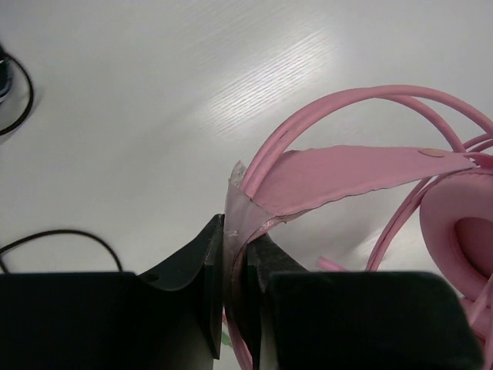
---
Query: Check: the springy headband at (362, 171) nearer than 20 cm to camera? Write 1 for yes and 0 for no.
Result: 1
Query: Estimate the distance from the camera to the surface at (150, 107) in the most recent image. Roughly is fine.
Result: Roughly 31 cm.
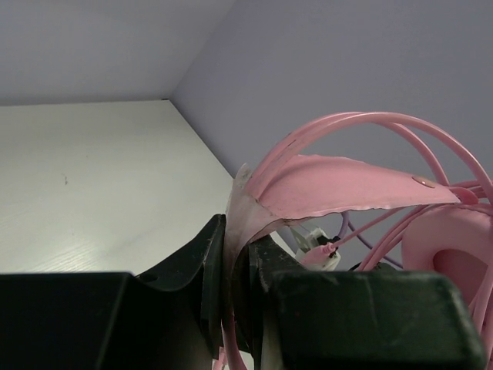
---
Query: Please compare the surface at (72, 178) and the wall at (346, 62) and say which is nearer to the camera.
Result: The closer one is the surface at (72, 178).
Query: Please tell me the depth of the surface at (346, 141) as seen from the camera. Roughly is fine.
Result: Somewhere near 76 cm.
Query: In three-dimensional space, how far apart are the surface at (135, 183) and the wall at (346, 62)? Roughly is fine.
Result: It comes to 56 cm.
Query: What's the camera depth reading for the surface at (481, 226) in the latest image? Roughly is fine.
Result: Around 17 cm.
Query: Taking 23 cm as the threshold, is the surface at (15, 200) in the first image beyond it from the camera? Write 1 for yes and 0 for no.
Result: 1
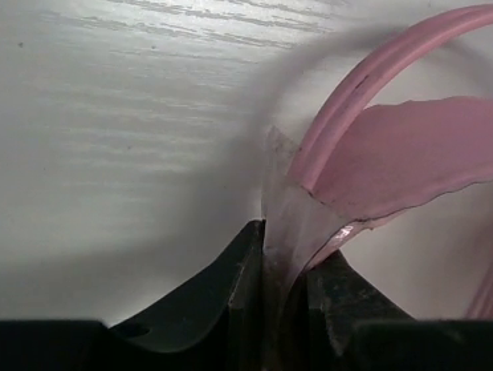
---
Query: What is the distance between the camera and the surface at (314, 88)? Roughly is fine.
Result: About 16 cm.
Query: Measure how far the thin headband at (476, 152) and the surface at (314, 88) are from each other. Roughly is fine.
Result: Best guess: 6 cm.
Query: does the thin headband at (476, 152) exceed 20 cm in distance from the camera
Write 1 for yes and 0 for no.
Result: 0
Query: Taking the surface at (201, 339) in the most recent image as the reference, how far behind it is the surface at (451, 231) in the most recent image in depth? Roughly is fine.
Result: Around 13 cm, I think.
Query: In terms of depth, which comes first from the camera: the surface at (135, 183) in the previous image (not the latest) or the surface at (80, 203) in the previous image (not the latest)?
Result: The surface at (80, 203) in the previous image (not the latest) is closest.
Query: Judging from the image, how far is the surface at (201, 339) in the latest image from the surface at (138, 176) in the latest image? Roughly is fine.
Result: Around 9 cm.
